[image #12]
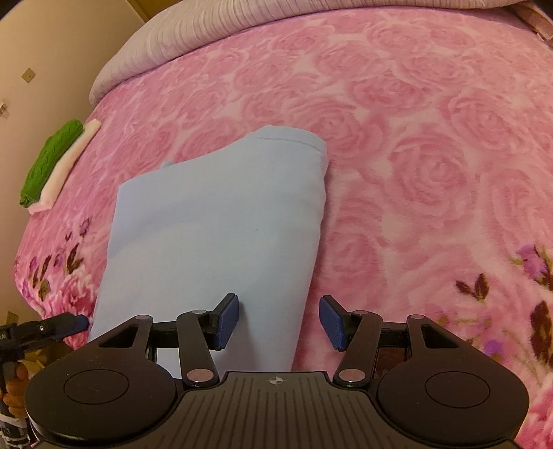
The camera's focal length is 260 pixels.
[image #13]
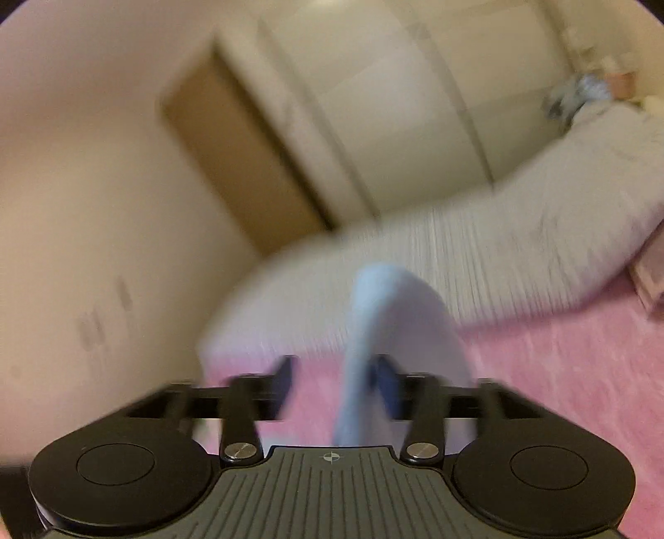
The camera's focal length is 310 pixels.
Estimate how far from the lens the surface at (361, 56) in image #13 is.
143.1 centimeters
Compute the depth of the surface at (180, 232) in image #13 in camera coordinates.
205.5 centimeters
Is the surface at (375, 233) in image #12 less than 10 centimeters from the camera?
No
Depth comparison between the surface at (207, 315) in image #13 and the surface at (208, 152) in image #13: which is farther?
The surface at (207, 315) in image #13
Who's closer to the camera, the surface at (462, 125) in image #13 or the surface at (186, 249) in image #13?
The surface at (462, 125) in image #13
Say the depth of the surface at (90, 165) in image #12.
51.0 centimeters
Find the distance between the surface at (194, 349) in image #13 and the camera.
206.2 centimeters
